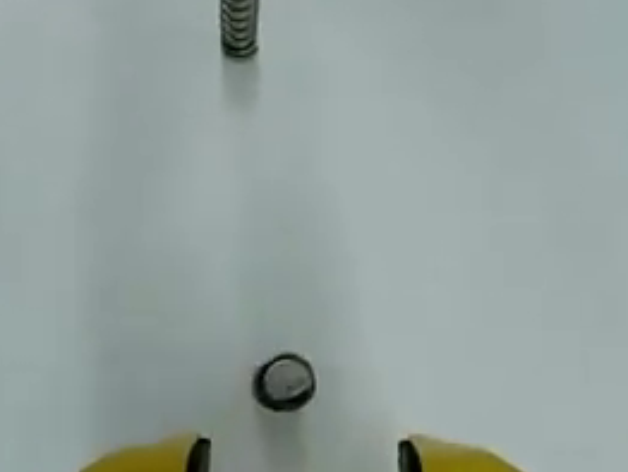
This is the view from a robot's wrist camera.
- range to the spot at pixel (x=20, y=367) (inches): 6.3
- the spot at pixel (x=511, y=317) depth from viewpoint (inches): 7.5
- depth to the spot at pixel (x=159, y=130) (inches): 7.7
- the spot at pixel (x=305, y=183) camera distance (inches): 7.8
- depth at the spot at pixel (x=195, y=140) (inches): 7.7
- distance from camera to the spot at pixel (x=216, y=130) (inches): 7.8
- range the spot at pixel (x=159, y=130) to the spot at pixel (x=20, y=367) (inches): 4.3
